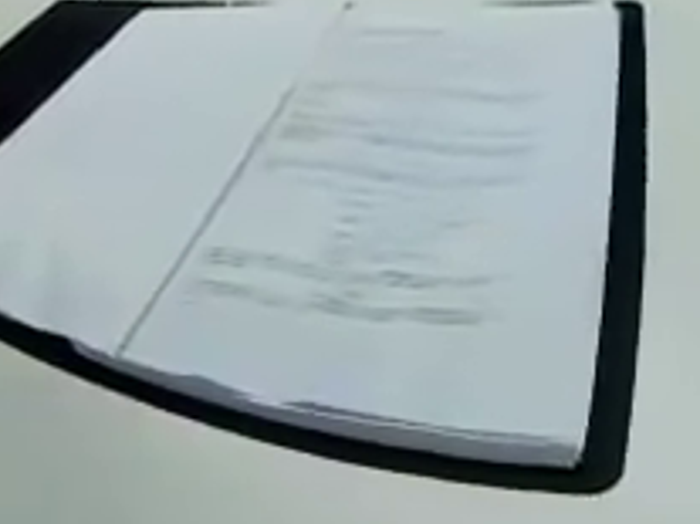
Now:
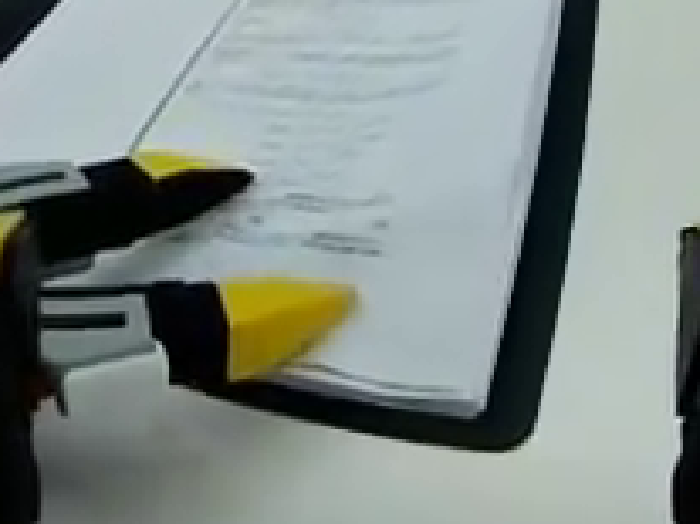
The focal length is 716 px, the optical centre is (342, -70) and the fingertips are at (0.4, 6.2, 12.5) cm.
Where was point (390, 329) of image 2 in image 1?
[488, 390]
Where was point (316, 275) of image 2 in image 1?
[415, 345]
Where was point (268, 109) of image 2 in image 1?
[348, 188]
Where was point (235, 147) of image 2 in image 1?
[318, 221]
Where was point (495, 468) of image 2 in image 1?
[590, 509]
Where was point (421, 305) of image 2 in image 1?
[515, 371]
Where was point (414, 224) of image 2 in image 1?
[504, 303]
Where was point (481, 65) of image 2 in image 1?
[551, 163]
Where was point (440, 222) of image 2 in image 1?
[528, 301]
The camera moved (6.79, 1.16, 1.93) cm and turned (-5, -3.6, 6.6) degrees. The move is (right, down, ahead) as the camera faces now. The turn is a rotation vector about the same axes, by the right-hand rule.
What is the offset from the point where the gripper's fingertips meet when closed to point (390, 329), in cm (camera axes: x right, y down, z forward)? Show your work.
Match in image 1: (488, 390)
Lens distortion: too large to triangulate
Depth by eye ≈ 19.4 cm
Right of the camera ≈ 1.5 cm
Down from the camera ≈ 12.2 cm
From the fingertips = (right, down, depth) - fingertips = (1.5, 12.2, 19.4) - (0.4, 6.2, 12.5) = (1.1, 6.0, 6.9) cm
Between the fingers? no
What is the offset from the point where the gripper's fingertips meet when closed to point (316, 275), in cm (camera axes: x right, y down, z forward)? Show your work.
Match in image 1: (415, 345)
Lens distortion: too large to triangulate
Depth by eye ≈ 22.1 cm
Right of the camera ≈ -0.9 cm
Down from the camera ≈ 11.6 cm
From the fingertips = (right, down, depth) - fingertips = (-0.9, 11.6, 22.1) - (0.4, 6.2, 12.5) = (-1.3, 5.4, 9.6) cm
Between the fingers? no
